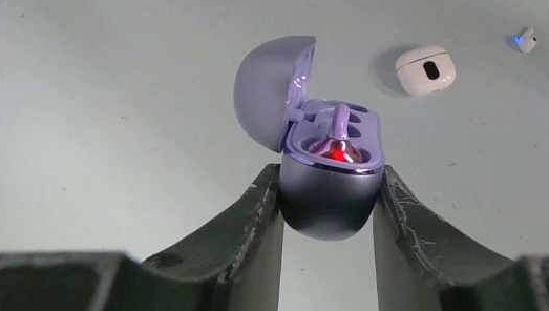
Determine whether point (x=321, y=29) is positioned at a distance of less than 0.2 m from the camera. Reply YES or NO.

NO

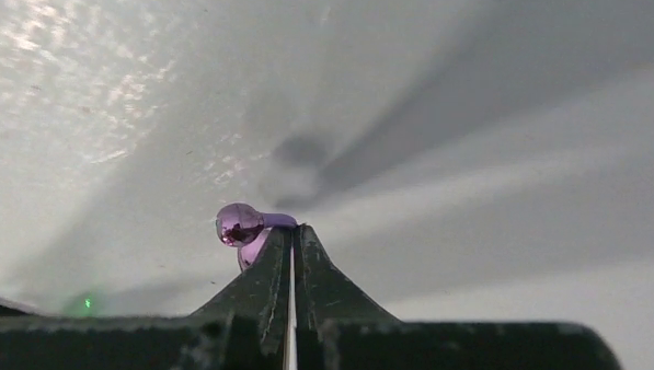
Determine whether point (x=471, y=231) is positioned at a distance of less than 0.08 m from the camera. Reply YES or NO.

NO

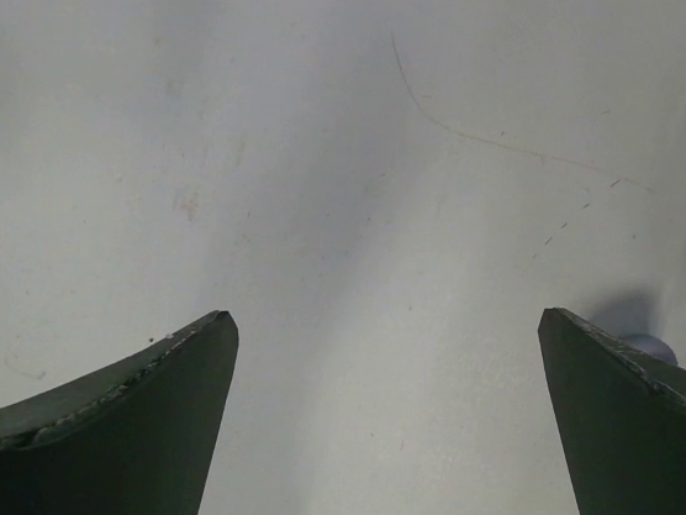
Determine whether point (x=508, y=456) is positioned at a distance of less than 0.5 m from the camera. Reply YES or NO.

YES

